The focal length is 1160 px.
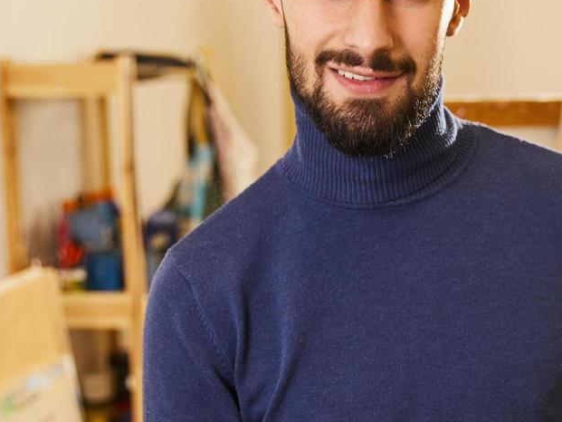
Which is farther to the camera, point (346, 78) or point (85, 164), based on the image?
point (85, 164)

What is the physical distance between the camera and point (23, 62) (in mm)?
2692

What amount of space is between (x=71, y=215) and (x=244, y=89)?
1.68 metres

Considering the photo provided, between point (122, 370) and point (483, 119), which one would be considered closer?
point (483, 119)

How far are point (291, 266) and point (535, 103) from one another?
116 centimetres

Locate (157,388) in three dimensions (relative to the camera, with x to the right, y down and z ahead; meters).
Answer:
(-0.12, 0.17, 1.12)

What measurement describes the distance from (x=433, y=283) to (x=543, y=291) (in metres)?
0.11

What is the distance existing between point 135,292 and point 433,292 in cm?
159

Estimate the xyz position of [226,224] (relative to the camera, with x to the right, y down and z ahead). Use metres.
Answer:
(-0.05, 0.01, 1.14)

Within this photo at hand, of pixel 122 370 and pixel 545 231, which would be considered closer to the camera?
pixel 545 231

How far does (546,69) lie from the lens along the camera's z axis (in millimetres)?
4964

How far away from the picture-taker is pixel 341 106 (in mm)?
1098

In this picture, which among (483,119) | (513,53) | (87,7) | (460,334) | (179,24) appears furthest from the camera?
(513,53)

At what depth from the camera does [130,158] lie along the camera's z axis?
8.36ft

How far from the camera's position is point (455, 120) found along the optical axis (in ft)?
3.91

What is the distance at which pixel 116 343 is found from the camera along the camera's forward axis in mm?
3212

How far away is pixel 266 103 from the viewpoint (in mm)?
4684

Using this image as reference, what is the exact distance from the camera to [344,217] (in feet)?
3.68

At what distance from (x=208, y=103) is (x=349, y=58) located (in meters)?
2.14

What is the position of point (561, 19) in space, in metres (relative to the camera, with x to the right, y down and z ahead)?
(1.20, -0.82, 4.93)

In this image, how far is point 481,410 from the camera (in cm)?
106

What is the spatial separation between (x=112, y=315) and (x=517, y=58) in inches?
113

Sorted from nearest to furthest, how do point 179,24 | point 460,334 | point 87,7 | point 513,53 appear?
point 460,334, point 87,7, point 179,24, point 513,53
